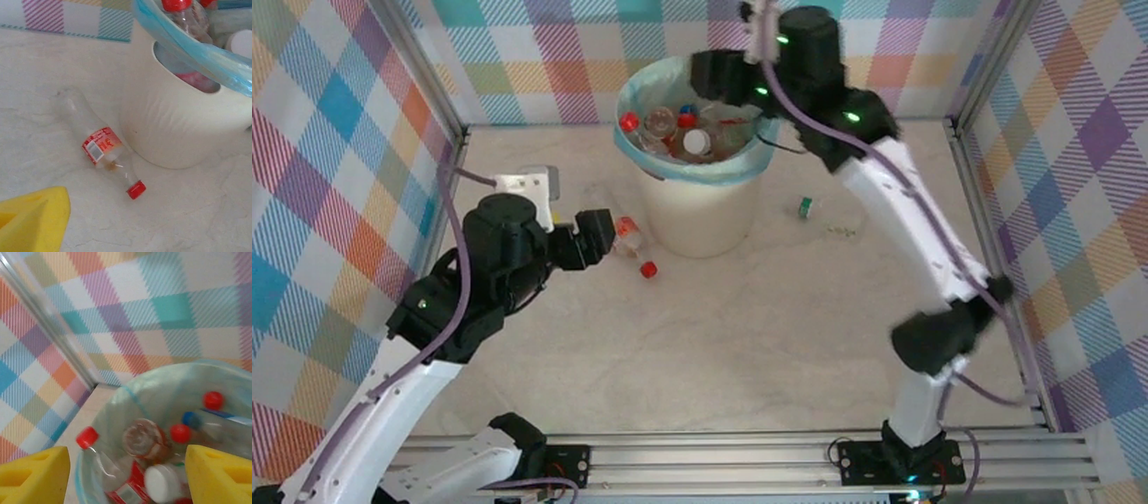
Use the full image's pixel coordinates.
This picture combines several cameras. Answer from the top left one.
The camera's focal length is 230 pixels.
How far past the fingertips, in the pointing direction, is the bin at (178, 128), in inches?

8.5in

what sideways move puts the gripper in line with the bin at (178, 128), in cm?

2.6cm right

